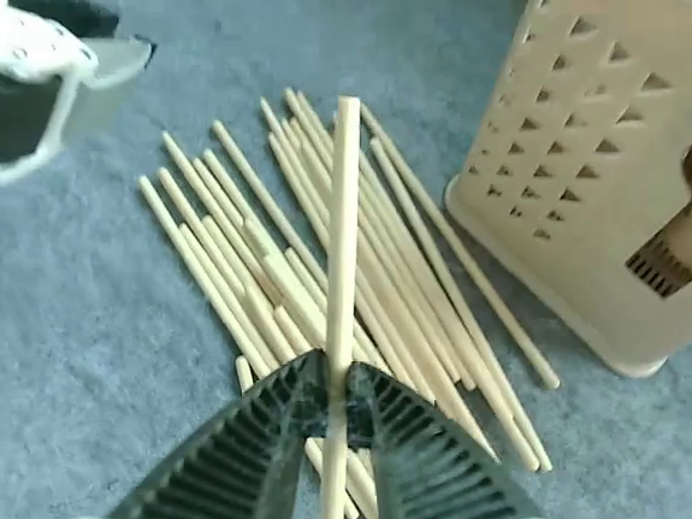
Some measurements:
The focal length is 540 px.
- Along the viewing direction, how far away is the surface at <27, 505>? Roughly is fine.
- Looks like 21 cm.
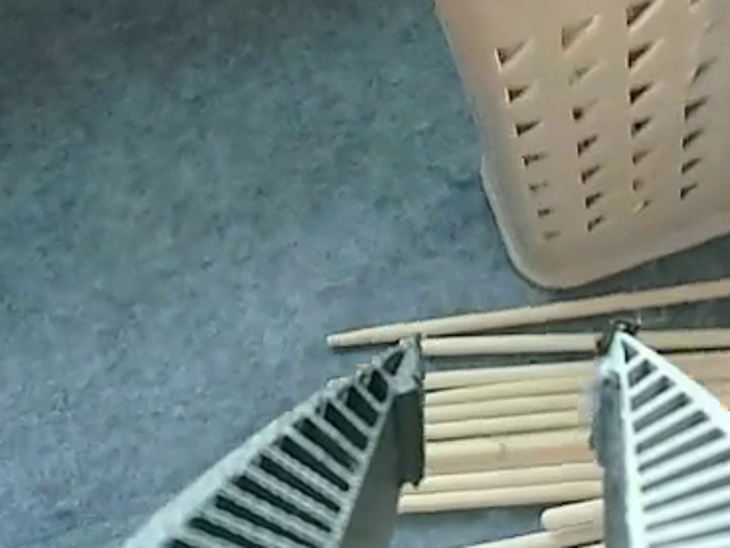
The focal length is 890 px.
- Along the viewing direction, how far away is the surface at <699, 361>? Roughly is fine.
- Looks like 28 cm.
